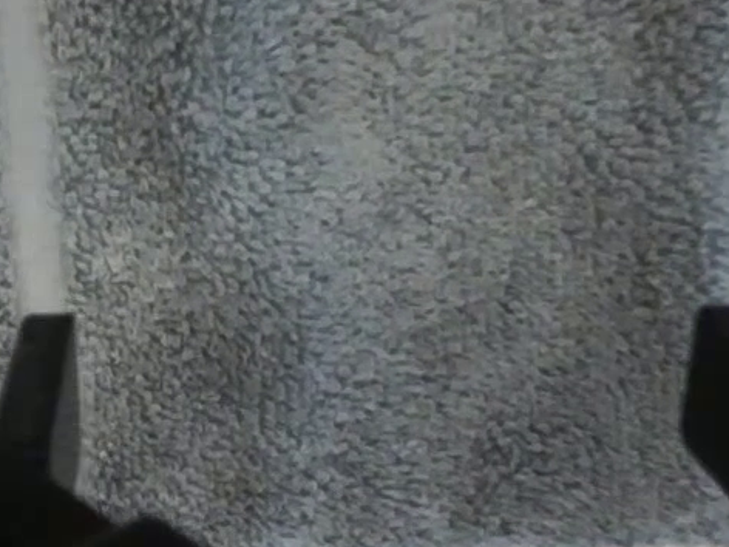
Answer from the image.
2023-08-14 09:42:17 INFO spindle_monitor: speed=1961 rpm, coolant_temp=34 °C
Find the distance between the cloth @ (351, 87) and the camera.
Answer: 8.2 inches.
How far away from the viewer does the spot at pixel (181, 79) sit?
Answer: 7.9 inches.
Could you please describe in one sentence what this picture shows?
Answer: The picture shows a close view of a grey, fluffy, towel-like fabric with a pale strip along the left side and dark gripper fingers at the lower left and right edges.
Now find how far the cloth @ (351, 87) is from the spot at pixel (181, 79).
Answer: 1.2 inches.
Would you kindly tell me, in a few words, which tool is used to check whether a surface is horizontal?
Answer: A spirit level.
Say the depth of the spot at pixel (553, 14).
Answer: 8.1 inches.
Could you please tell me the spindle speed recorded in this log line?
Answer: The recorded spindle speed is 1961 rpm.
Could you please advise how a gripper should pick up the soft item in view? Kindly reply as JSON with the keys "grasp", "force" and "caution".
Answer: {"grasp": "pinch a raised fold or an edge", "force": "gentle but firm enough to stop it slipping", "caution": "lift slowly and avoid snagging the looped fibres"}
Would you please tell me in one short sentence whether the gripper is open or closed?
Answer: The gripper appears to be open, with its dark fingers far apart at the left and right edges.
